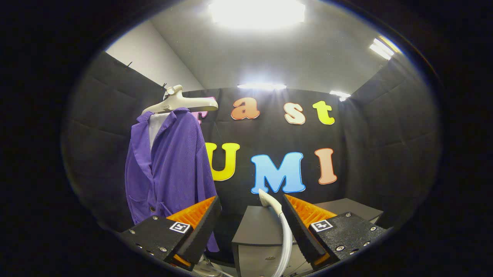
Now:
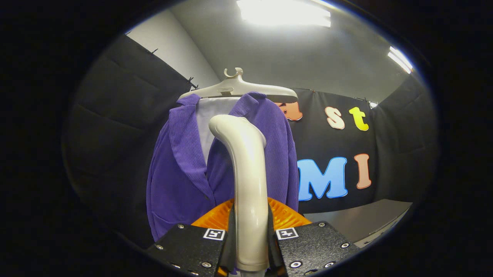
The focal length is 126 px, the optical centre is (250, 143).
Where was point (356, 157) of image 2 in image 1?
[317, 152]
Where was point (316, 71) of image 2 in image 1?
[291, 67]
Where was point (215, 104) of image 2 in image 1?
[158, 119]
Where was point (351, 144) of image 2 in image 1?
[311, 139]
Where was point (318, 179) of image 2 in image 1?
[273, 174]
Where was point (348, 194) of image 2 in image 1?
[306, 189]
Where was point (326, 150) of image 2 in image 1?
[282, 146]
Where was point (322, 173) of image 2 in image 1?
[277, 168]
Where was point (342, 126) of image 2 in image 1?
[302, 121]
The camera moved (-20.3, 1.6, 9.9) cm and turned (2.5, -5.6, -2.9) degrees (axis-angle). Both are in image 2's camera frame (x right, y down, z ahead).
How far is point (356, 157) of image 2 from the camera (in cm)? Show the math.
In image 1: (317, 152)
Lens distortion: too large to triangulate
Estimated depth ~ 64.3 cm
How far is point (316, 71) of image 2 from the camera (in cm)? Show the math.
In image 1: (291, 67)
Lens distortion: too large to triangulate
Estimated depth ~ 184.3 cm
